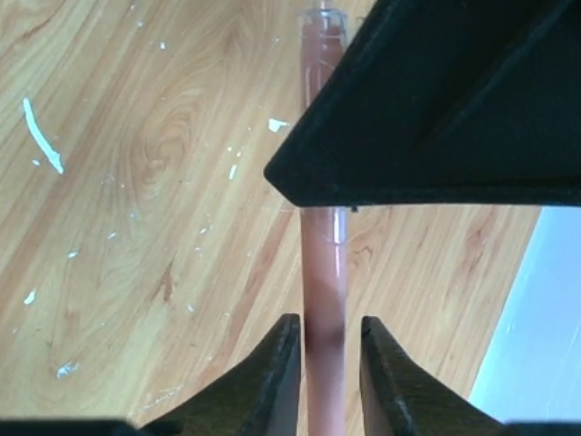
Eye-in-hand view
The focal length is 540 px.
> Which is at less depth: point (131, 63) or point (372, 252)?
Point (131, 63).
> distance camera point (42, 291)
25.5 centimetres.
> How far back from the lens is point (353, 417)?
47.1 centimetres.
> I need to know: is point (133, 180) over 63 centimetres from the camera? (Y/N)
N.
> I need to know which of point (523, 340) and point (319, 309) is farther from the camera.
Point (523, 340).
